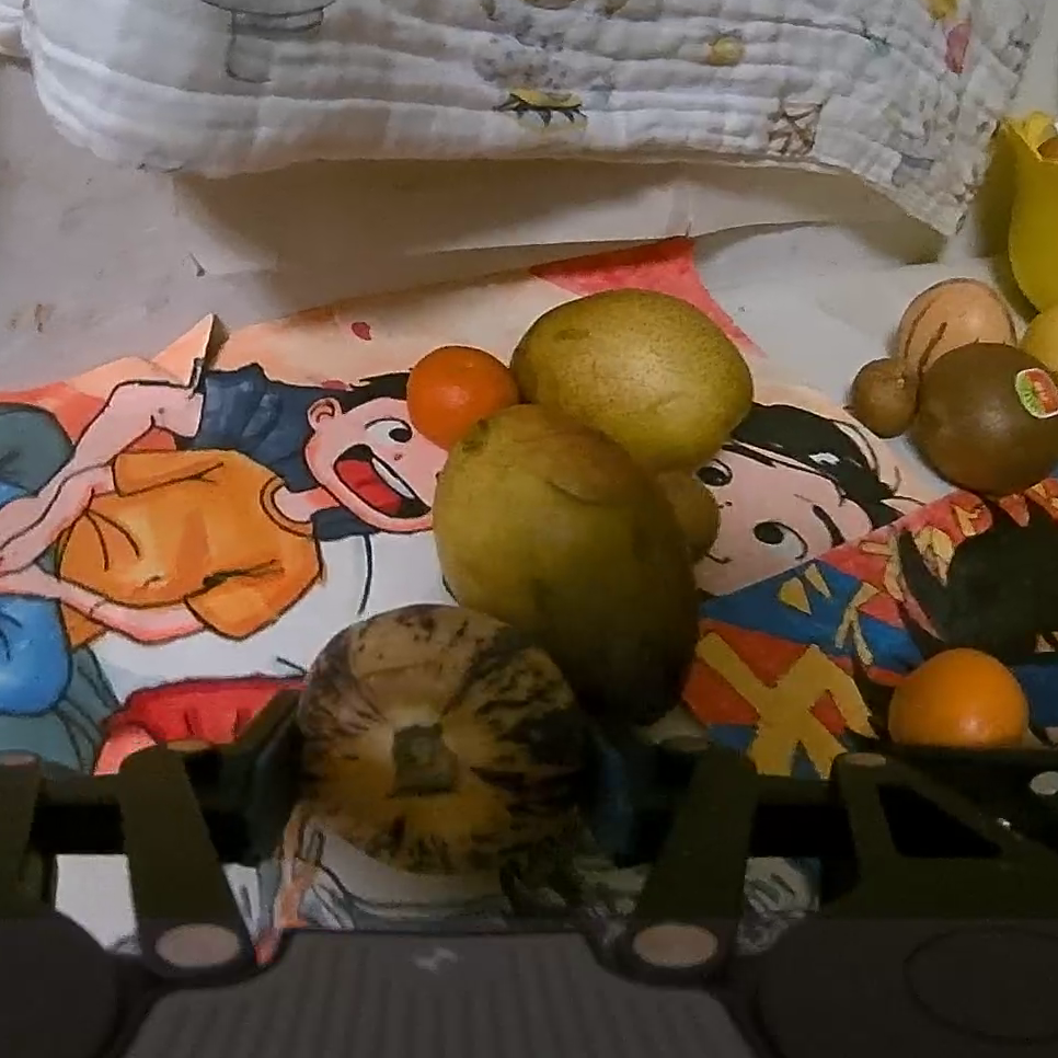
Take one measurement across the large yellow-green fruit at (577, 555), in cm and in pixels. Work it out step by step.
Actual size ≈ 6.9 cm
Opposite edges: (454, 451), (693, 654)
Size in the image = √((693 − 454)² + (654 − 451)²) = 314 px
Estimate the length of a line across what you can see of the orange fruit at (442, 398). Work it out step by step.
Actual size ≈ 3.2 cm
Opposite edges: (412, 419), (499, 360)
Size in the image = √((499 − 412)² + (419 − 360)²) = 105 px
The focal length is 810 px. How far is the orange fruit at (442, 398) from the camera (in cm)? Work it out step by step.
Distance from the camera = focal length × actual size ÷ size in the image = 810 × 3.2 ÷ 105 = 24.7 cm
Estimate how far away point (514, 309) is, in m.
0.30
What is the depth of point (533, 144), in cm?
22.7
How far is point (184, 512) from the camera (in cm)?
22.0
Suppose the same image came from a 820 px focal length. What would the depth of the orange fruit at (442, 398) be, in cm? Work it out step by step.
Distance from the camera = focal length × actual size ÷ size in the image = 820 × 3.2 ÷ 105 = 25.0 cm
